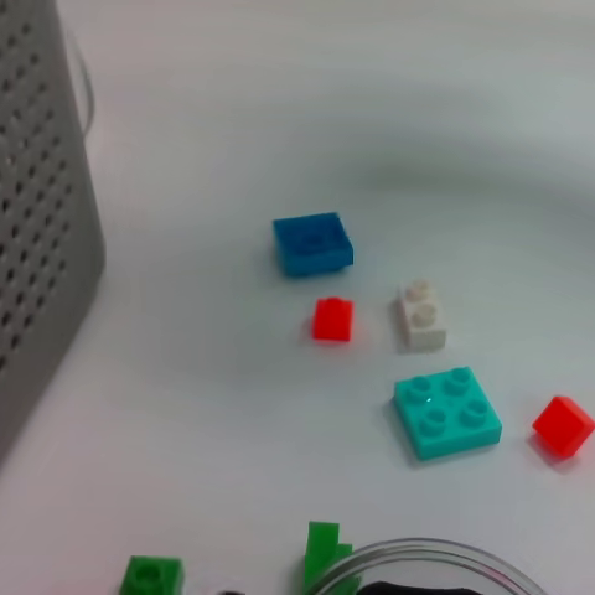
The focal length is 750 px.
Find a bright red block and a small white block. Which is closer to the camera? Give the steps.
Bright red block: at (564, 427), depth: about 27.2 cm
Small white block: at (424, 319), depth: about 31.0 cm
Compare the depths: 27.2 < 31.0
Closer to the camera: bright red block
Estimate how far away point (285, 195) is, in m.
0.398
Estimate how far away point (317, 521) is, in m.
0.252
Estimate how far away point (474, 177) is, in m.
0.416
